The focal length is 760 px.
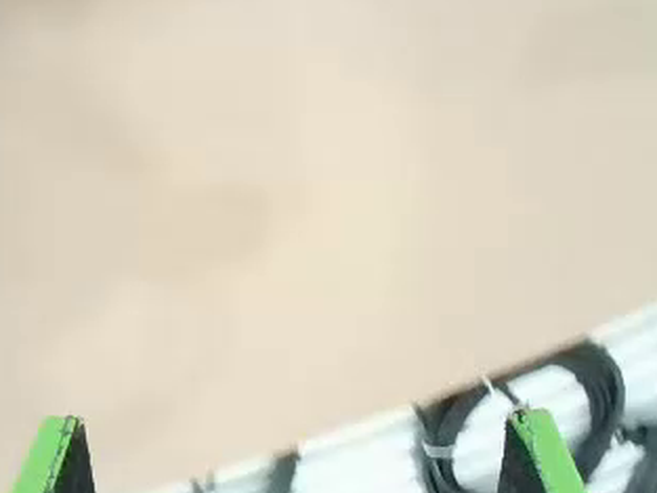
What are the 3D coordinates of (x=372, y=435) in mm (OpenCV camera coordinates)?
(34, 142, 560)

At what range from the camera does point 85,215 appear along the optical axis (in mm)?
312

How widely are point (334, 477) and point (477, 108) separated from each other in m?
0.338

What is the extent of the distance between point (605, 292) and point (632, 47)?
0.424 ft

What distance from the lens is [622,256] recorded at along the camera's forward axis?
15.11 inches

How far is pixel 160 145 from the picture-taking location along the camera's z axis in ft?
1.016

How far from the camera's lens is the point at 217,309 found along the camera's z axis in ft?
1.119

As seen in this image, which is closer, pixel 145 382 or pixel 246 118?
pixel 246 118

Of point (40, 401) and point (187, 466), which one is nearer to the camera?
point (40, 401)

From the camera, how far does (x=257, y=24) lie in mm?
302

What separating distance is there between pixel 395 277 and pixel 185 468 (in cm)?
14.2

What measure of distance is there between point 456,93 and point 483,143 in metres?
0.028

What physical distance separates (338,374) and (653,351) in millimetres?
363

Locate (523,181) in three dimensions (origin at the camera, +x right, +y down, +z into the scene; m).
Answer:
(0.094, -0.030, 0.354)

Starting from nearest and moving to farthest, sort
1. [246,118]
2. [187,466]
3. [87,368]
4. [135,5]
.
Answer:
[135,5]
[246,118]
[87,368]
[187,466]

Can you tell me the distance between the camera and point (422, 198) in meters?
0.345

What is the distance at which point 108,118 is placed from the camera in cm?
30.1

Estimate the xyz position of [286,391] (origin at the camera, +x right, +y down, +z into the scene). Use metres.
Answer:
(-0.020, 0.070, 0.364)

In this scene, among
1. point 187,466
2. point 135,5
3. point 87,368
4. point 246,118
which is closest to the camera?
point 135,5

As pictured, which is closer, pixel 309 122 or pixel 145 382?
pixel 309 122

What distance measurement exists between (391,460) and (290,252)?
29.3 cm

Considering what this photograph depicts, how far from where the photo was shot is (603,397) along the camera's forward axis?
0.592 meters

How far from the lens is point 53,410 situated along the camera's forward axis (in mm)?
340
